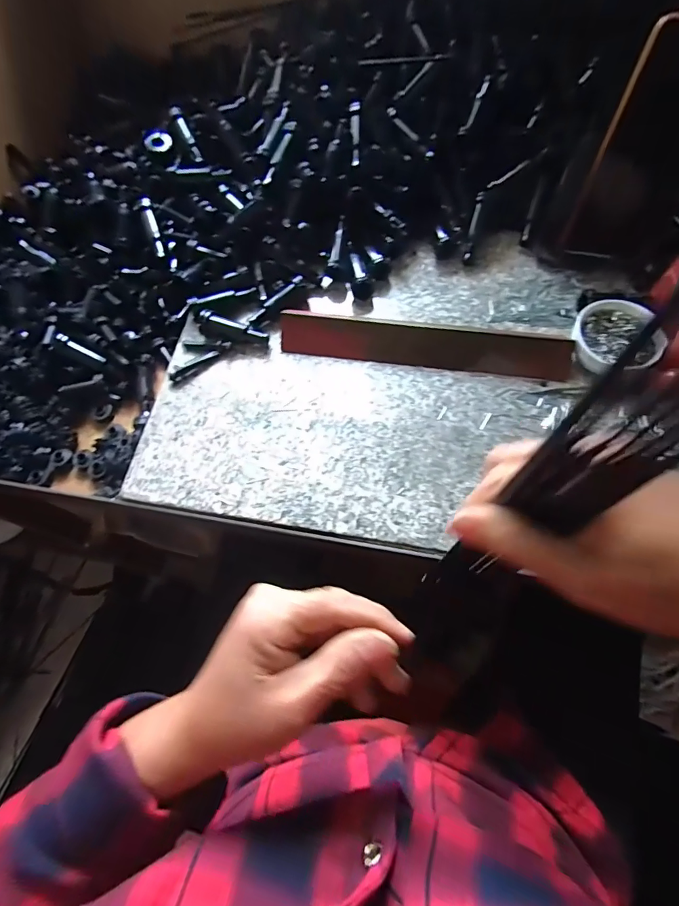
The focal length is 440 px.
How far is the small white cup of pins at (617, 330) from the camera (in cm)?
39.0
